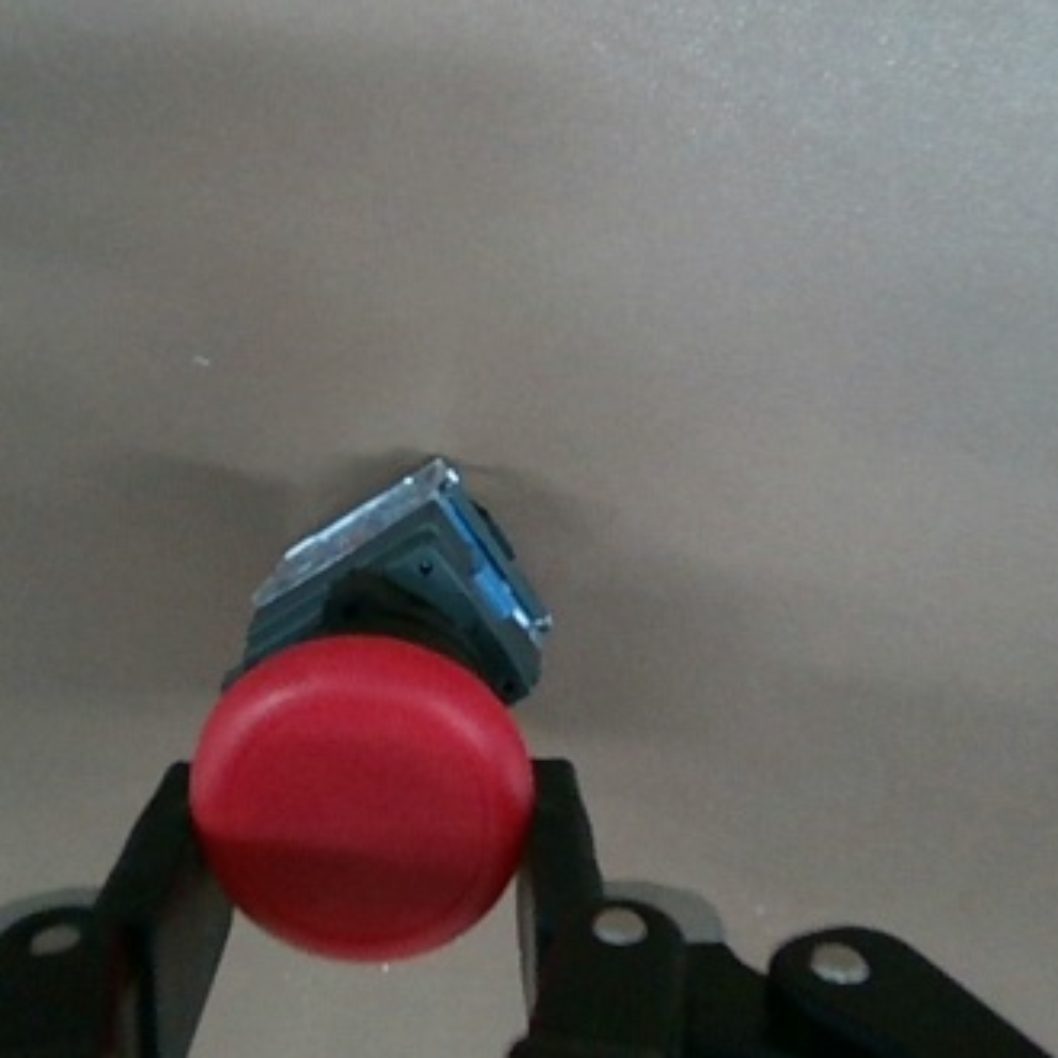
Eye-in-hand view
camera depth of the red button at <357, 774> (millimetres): 134
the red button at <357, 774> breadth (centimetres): 3.8
